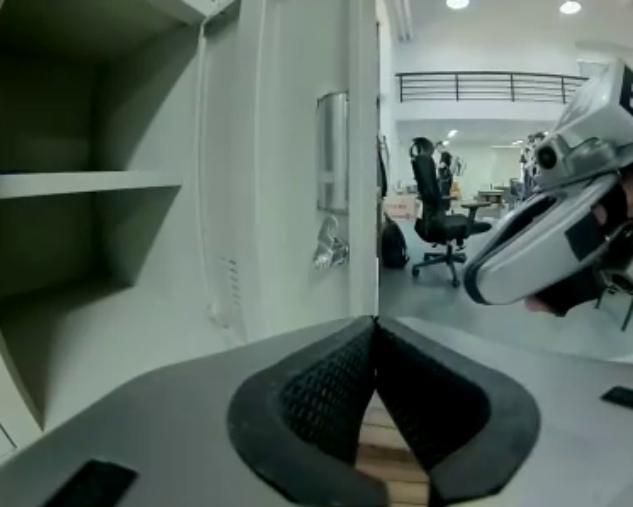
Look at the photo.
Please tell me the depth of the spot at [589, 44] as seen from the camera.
93.6 inches.
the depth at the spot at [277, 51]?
7.3 inches.
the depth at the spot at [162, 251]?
15.3 inches.
